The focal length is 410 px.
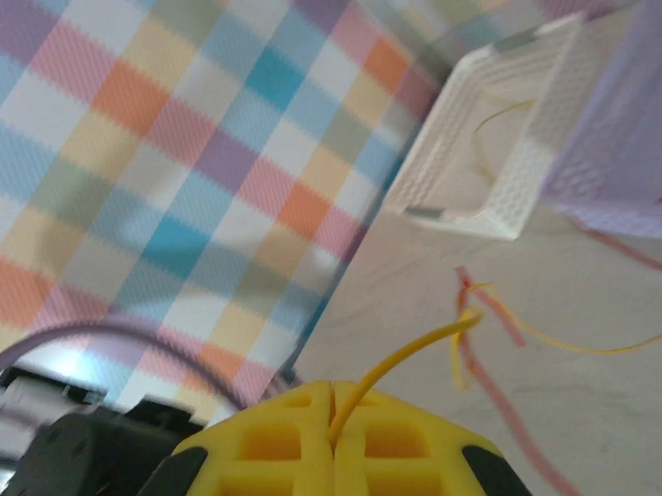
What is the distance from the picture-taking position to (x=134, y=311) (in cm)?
68.5

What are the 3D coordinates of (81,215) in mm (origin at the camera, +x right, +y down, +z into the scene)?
(-383, -53, 631)

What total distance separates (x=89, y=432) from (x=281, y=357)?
0.64m

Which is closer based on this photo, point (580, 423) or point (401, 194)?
point (580, 423)

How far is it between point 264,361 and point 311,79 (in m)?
0.55

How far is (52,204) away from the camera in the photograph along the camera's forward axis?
0.61m

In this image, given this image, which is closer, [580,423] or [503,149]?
[580,423]

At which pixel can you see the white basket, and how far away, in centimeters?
(522,171), 48.7 centimeters

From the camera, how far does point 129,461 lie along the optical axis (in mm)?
194

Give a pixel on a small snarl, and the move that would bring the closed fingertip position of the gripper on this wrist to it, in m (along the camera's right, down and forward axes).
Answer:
[471,300], offset (0.185, 0.030, 0.429)

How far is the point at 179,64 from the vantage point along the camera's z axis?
66.1cm

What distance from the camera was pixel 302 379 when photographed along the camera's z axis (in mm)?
743

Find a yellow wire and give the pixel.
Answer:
(397, 354)

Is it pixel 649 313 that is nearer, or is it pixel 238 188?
pixel 649 313

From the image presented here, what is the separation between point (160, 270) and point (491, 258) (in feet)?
1.72

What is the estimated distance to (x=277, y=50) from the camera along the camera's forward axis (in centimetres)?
72.8

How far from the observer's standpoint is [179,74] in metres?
0.66

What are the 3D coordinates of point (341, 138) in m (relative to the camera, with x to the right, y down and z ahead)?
(0.031, -0.220, 0.809)

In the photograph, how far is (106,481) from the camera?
0.18m

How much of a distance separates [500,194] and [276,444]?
0.47m
